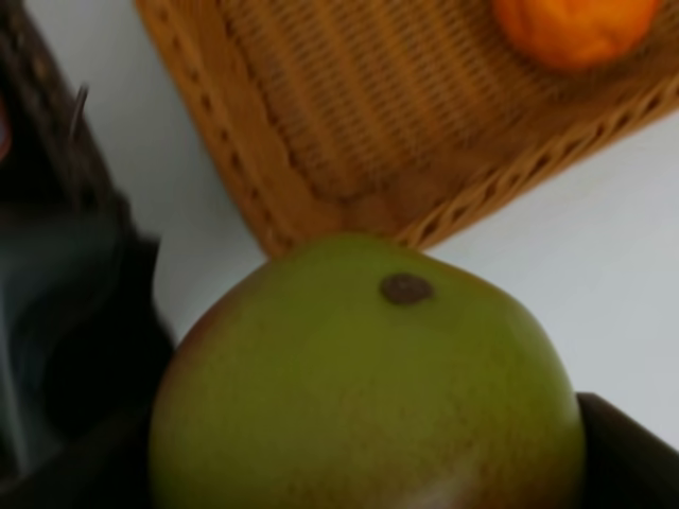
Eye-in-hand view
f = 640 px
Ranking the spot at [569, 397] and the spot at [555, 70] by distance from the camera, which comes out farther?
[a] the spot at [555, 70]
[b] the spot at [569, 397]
a

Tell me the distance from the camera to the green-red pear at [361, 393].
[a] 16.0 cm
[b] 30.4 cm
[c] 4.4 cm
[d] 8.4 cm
d

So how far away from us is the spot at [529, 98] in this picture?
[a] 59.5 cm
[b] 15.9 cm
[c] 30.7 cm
c

